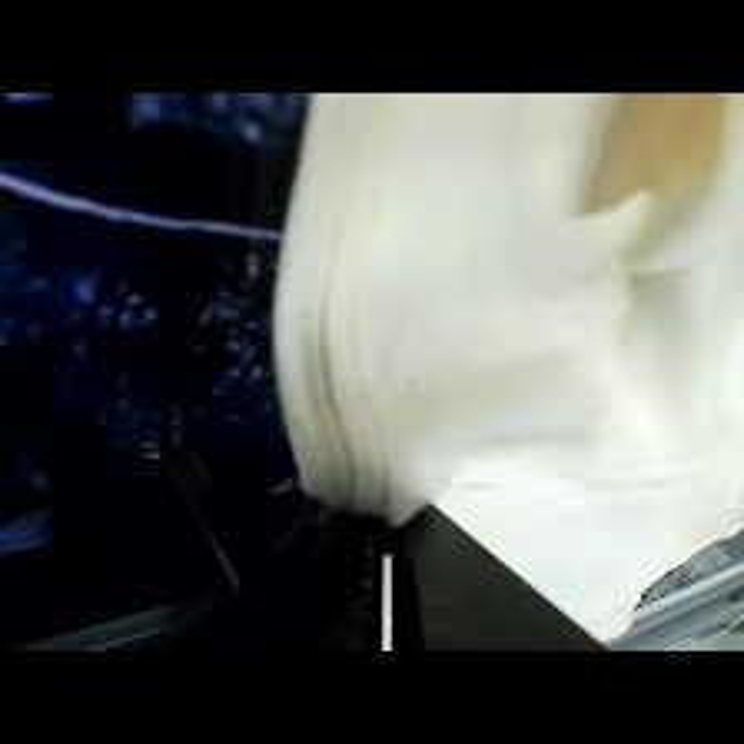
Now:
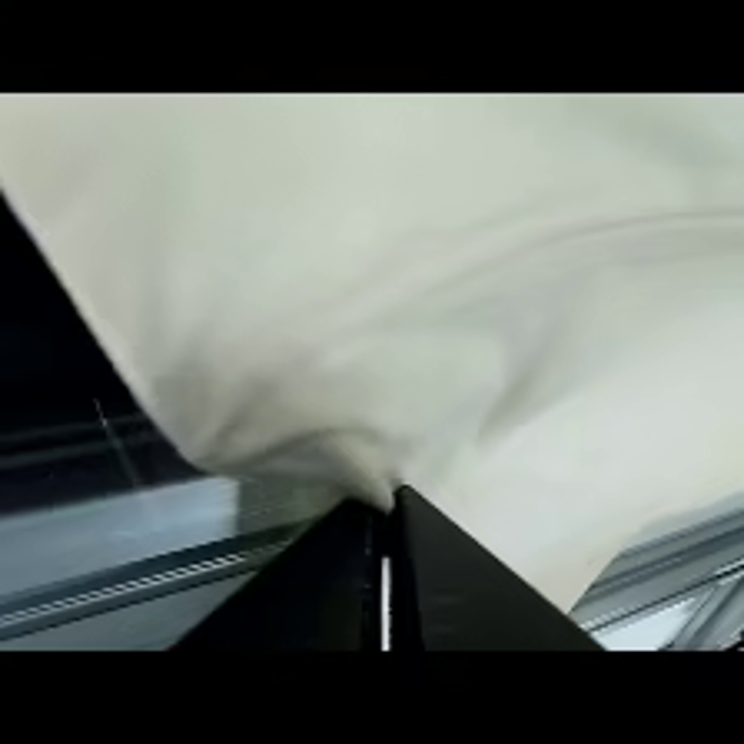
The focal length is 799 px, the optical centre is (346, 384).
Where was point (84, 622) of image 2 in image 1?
out of view
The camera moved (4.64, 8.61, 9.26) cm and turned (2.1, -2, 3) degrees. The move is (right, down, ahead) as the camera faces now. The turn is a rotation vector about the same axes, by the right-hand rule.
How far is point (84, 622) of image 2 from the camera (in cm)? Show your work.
In image 1: out of view, so can't triangulate
Estimated depth ≈ 17.9 cm
